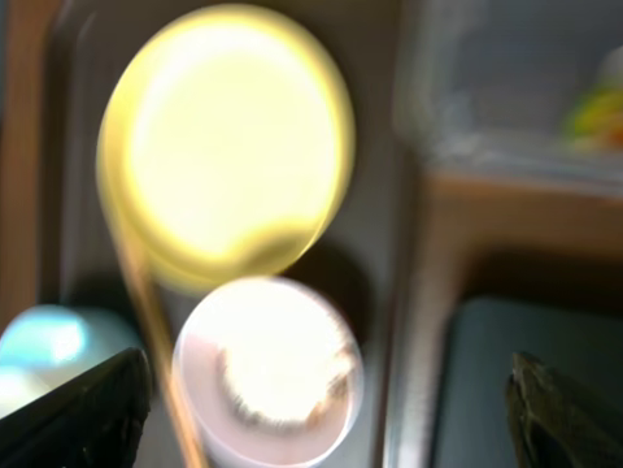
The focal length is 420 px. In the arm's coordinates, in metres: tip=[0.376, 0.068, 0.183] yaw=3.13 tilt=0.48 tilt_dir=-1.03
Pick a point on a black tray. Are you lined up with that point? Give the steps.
Black tray: pixel (353, 265)
Spot straight below the gripper: (397, 278)
Offset right in the image ≈ -0.029 m
Offset up in the image ≈ 0.008 m
Image right, in the arm's axes = (cos(yaw), sin(yaw)) = (cos(3.13), sin(3.13)) = (-1.000, 0.012)
Image up, in the arm's axes = (-sin(yaw), cos(yaw)) = (-0.012, -1.000)
Move = offset right * image right + offset up * image up = -0.029 * (-1.000, 0.012) + 0.008 * (-0.012, -1.000) = (0.029, -0.008) m
Goal = tip + move = (0.376, 0.068) + (0.029, -0.008) = (0.405, 0.060) m
Length of the move = sqrt(0.029^2 + (-0.008)^2) = 0.030 m
Lined up (within 0.02 m)? 0.030 >= 0.02, so no
